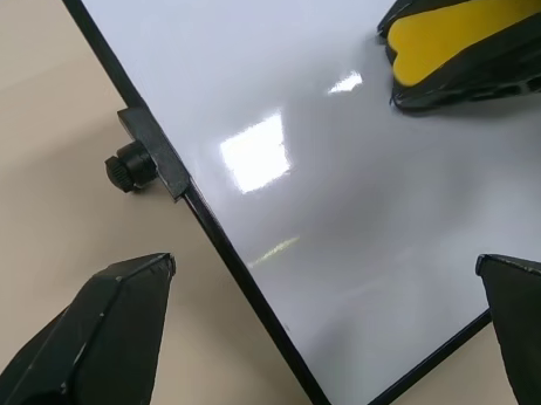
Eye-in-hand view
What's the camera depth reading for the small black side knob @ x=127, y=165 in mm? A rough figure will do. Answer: 142
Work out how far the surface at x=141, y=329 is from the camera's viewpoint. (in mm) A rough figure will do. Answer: 82
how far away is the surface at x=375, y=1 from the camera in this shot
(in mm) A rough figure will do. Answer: 176
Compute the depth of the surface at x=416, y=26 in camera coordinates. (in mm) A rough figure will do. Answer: 158
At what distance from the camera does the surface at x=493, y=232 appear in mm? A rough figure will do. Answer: 161
